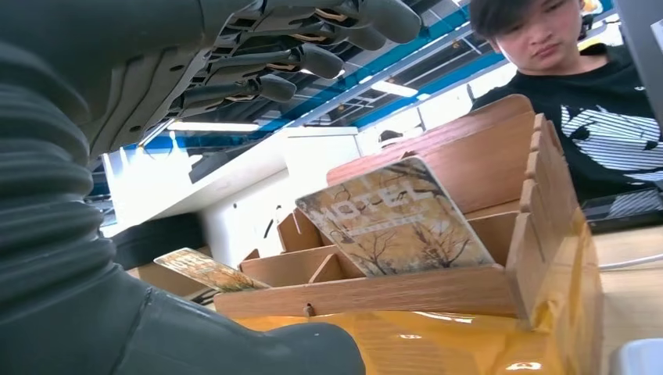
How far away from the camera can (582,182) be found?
0.602 meters

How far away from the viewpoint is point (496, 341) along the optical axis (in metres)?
0.103

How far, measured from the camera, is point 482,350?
0.106 meters

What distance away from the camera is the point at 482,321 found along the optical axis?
0.350ft

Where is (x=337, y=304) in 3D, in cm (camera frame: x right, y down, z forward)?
(0.2, 5.0, 14.8)

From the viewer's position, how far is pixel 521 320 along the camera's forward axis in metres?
0.099

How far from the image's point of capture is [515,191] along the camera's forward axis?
0.198 m

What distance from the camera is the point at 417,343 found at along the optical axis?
0.121 m

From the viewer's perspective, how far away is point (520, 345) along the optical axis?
99mm

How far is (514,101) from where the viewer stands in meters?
0.203
